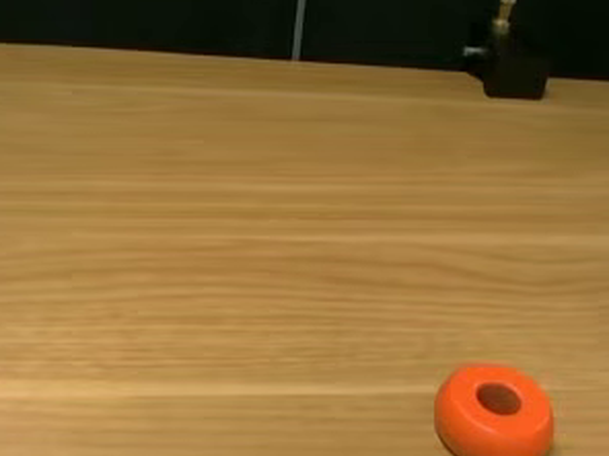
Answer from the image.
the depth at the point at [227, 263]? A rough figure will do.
Depth: 38 centimetres.

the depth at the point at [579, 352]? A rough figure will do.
Depth: 36 centimetres.

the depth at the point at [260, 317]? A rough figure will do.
Depth: 35 centimetres.

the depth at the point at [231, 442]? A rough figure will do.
Depth: 29 centimetres.

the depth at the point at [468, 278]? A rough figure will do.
Depth: 40 centimetres.

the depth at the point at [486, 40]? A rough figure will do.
Depth: 63 centimetres.

